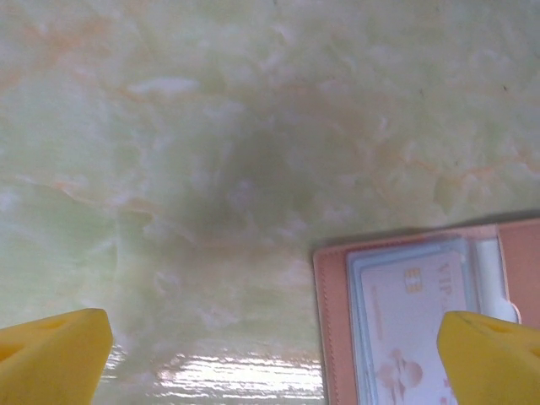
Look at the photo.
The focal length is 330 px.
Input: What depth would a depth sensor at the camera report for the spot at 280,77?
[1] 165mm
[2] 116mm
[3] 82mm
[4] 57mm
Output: [1]
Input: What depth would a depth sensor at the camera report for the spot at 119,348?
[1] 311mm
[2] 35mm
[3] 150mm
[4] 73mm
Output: [3]
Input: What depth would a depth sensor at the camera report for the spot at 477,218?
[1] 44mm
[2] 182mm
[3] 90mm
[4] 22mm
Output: [2]
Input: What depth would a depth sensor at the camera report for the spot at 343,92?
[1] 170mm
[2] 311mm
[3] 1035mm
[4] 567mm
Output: [1]
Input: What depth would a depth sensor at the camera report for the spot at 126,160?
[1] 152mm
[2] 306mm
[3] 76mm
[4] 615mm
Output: [1]
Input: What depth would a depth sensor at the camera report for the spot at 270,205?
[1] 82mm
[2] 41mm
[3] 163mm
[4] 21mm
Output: [3]
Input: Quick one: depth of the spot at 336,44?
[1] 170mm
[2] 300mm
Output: [1]
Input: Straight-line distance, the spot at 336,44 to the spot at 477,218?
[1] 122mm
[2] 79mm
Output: [1]
